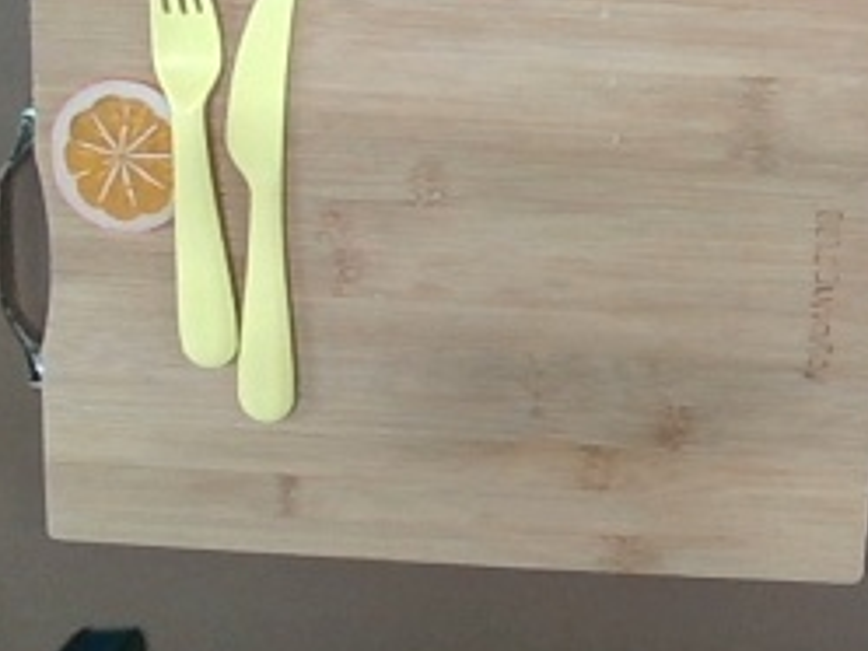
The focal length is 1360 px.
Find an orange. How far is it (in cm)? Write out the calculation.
Position in the image: (110, 131)
Endpoints: (112, 82), (112, 229)
Apparent size = 229 - 82 = 147 px
Real size ≈ 5.6 cm
Depth = focal length * real size / apparent size = 1360 * 5.6 / 147 = 51.8 cm
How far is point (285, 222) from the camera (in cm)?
51.4
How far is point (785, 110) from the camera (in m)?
0.51
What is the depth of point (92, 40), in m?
0.50
